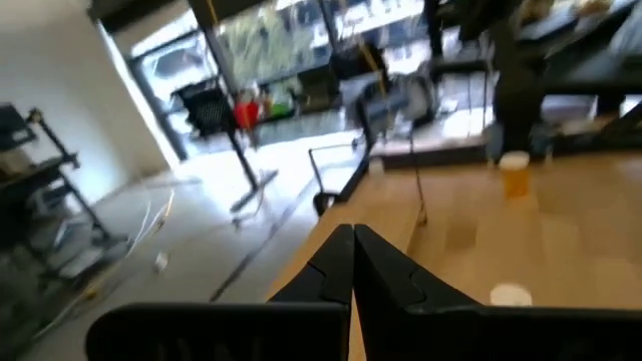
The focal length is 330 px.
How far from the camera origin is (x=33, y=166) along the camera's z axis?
2588 millimetres

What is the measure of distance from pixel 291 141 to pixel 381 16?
1.454 m

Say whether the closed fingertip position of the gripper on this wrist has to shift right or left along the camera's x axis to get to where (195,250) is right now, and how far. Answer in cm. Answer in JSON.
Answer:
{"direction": "left", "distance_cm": 94.6}

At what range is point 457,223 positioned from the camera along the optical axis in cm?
59.3

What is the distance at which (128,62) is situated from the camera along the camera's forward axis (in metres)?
3.903

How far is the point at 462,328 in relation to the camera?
37mm

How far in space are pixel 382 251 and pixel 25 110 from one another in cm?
449.6

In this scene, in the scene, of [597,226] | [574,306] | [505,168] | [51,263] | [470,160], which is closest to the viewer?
[574,306]

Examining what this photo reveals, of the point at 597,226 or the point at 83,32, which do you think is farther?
the point at 83,32

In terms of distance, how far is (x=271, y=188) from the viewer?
114.72 inches

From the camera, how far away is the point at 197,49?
139.75 inches

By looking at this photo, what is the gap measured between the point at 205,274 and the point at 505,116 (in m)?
1.920

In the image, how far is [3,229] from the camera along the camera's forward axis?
2.351m

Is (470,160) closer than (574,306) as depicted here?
No

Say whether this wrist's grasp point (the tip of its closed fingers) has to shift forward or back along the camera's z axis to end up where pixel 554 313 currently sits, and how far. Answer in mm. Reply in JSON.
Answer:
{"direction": "back", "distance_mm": 75}

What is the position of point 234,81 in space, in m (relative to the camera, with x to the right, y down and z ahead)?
(-0.963, -1.099, 3.487)

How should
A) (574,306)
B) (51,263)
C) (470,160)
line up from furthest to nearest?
1. (51,263)
2. (470,160)
3. (574,306)

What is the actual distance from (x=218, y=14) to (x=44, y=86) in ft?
6.576

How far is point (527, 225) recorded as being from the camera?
0.522m

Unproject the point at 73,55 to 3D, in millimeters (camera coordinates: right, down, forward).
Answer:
(-2783, -1427, 3573)

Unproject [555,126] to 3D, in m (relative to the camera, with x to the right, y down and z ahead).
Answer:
(0.510, -0.125, 0.708)

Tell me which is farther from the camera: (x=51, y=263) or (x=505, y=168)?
(x=51, y=263)

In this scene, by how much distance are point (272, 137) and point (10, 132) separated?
83.57 inches

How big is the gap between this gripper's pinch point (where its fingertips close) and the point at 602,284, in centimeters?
44.1

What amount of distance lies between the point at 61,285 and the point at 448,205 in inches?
124.42

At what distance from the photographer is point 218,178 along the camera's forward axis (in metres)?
3.622

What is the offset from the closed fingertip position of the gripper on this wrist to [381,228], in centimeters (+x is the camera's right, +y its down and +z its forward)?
(9.2, 6.0, 46.6)
